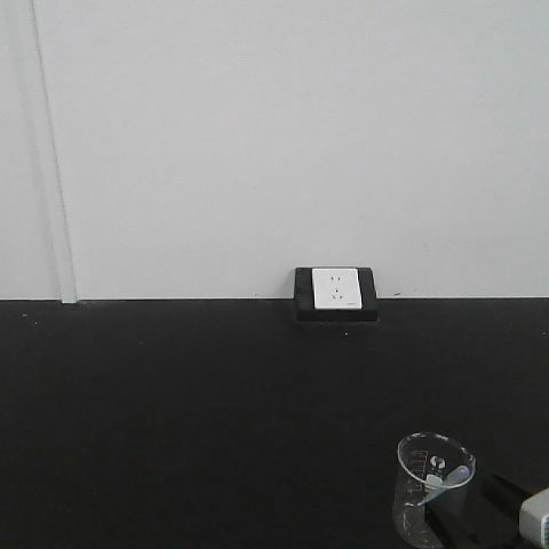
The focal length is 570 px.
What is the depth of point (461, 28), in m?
0.91
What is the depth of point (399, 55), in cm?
92.7
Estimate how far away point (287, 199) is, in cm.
102.5
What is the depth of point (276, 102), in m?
0.95
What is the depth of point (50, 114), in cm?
95.3
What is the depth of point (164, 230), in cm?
104.7
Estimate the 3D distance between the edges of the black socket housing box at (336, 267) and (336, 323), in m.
0.11
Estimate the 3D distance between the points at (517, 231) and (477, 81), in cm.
29.5
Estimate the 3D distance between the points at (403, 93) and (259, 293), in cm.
44.5
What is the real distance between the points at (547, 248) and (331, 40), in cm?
56.6
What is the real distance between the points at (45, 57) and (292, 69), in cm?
40.5
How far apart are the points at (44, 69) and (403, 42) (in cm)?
59.0
